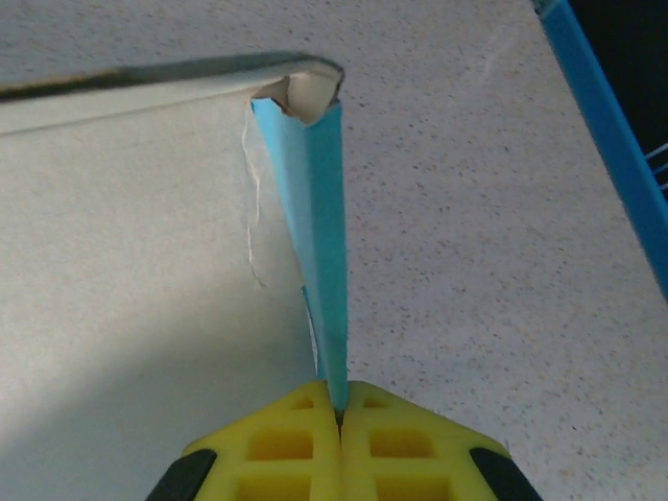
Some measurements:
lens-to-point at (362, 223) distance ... 290 mm
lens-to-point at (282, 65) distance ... 317 mm
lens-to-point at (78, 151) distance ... 223 mm
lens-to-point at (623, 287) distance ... 342 mm
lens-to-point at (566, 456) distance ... 273 mm
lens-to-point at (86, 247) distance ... 205 mm
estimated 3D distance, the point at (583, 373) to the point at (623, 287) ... 94 mm
